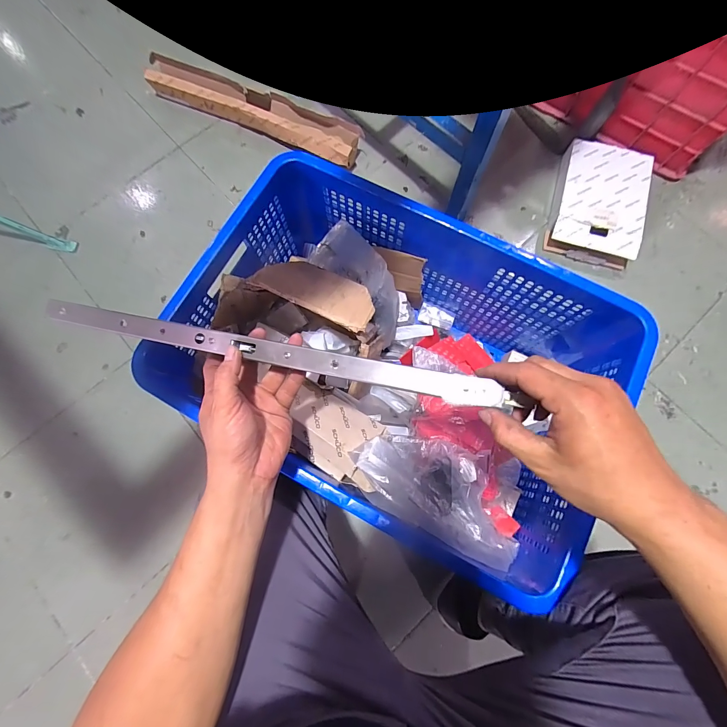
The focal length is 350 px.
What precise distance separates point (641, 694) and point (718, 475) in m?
0.709

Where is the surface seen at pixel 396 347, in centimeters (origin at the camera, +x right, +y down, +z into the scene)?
(7.2, -3.4, 75.2)

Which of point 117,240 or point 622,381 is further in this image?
point 117,240

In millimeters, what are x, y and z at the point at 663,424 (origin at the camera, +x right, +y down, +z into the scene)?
(650, 132, 751)

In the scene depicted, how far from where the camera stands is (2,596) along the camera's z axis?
697 millimetres

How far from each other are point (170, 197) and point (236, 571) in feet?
2.998

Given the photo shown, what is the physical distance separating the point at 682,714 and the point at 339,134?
106.2cm

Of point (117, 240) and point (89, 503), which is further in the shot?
point (117, 240)

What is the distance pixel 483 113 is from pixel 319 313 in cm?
47.3

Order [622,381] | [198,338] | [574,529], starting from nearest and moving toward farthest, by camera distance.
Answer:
[198,338] → [574,529] → [622,381]

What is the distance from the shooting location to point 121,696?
26.5cm

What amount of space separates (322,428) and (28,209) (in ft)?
3.295

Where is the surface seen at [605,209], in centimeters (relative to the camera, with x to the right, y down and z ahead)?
(56.7, -36.1, 81.1)

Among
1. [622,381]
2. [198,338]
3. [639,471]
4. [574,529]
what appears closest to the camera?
[639,471]

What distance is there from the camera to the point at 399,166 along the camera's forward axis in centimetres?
91.5

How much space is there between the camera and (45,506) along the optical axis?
722 mm

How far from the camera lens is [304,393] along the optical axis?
1.663ft

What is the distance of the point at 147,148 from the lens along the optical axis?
2.977ft

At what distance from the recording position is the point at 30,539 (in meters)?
0.716

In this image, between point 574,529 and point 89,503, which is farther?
point 89,503

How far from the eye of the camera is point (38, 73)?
37.58 inches

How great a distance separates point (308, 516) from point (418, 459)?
0.540ft

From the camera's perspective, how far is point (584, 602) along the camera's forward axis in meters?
0.342
